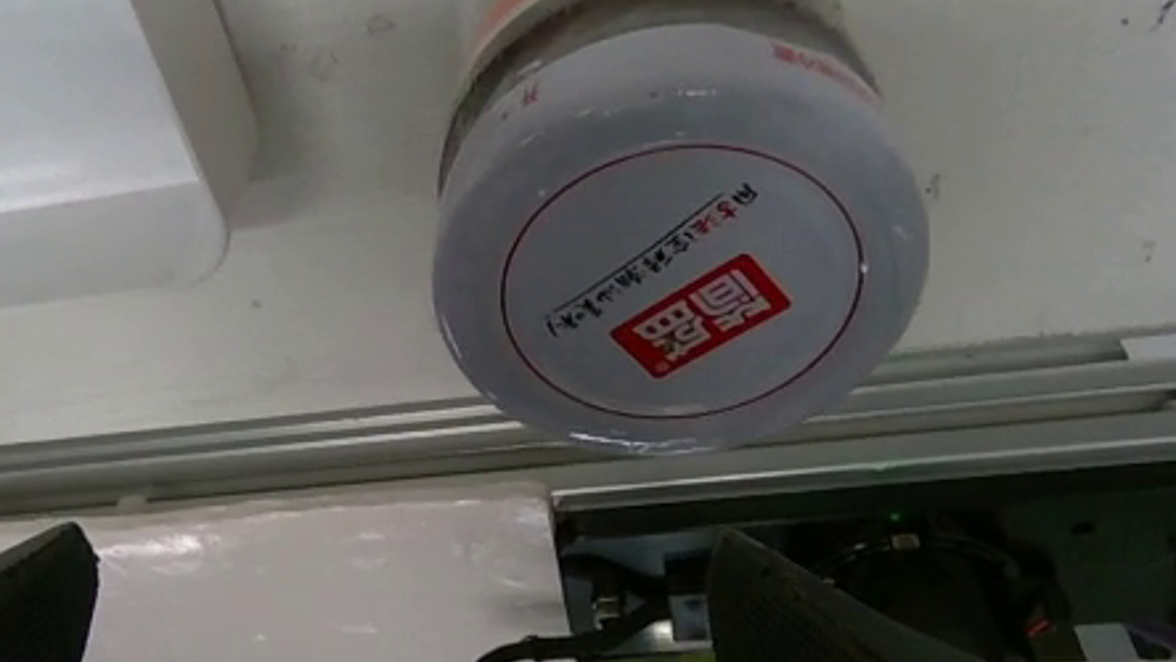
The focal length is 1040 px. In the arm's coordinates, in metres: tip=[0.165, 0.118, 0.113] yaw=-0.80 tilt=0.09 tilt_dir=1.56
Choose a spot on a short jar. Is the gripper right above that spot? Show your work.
Short jar: at (682, 289)
Spot straight below the gripper: (449, 145)
Gap right in the image ≈ 0.035 m
Gap up in the image ≈ 0.039 m (as if seen from straight overhead; perspective puts the point's pixel below the landing spot)
Image right, in the arm's axes = (cos(yaw), sin(yaw)) = (cos(-0.80), sin(-0.80)) = (0.697, -0.717)
Image up, in the arm's axes = (-sin(yaw), cos(yaw)) = (0.717, 0.697)
Move = gap right × image right + gap up × image up = 0.035 × (0.697, -0.717) + 0.039 × (0.717, 0.697) = (0.052, 0.002) m
New position = tip + move = (0.165, 0.118) + (0.052, 0.002) = (0.217, 0.120) m
Length of the move = √(0.052² + 0.002²) = 0.052 m
Lined up (within 0.02 m)? 0.052 ≥ 0.02, so no
